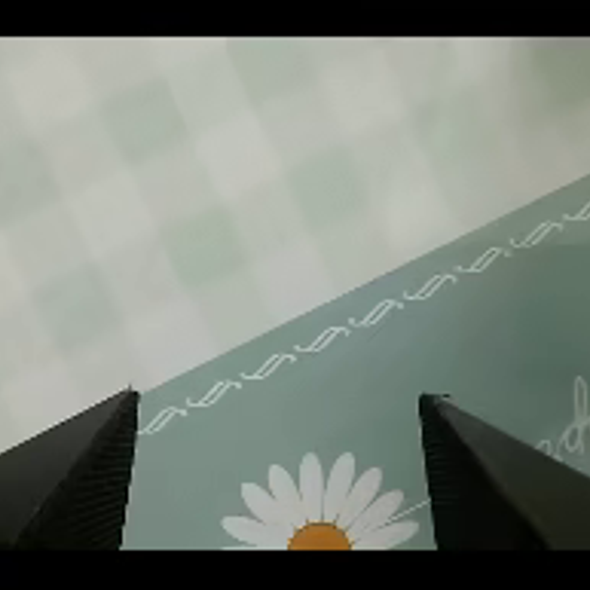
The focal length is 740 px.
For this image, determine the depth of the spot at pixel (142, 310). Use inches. around 16.3 in
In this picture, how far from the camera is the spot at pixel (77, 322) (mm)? around 413 mm
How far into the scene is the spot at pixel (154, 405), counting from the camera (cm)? around 41.9 cm
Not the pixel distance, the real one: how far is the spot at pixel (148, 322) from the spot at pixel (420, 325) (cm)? around 15.7 cm
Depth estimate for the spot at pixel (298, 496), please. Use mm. around 429 mm
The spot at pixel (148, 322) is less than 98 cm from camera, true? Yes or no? yes
